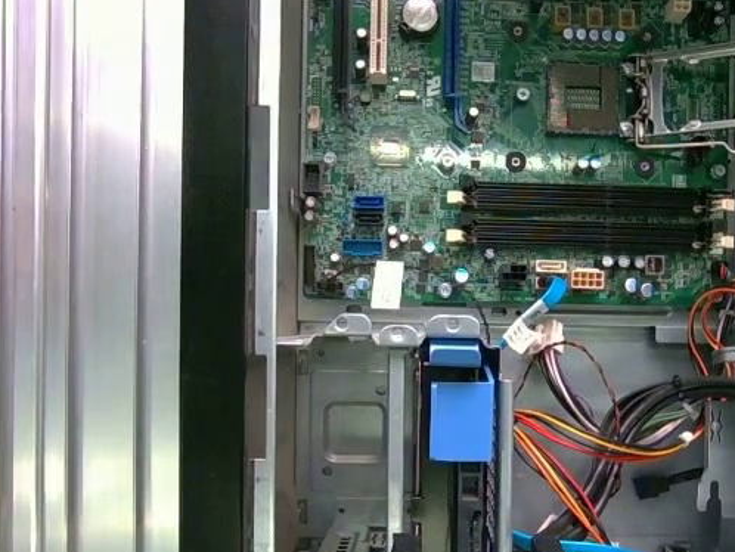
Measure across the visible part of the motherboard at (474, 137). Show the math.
Actual span: about 22.3 cm
Endpoints: (303, 136), (696, 139)
Span in pixels = sqrt((696 - 303)^2 + (139 - 136)^2) = 393 px
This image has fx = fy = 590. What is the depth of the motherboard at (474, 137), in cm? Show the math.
Distance from the camera = focal length * actual span / span in pixels = 590 * 22.3 / 393 = 33.5 cm
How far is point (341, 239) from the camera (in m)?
0.325
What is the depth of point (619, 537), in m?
0.352
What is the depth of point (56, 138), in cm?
34.0
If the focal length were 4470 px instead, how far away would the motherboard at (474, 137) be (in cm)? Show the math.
Distance from the camera = focal length * actual span / span in pixels = 4470 * 22.3 / 393 = 253.6 cm
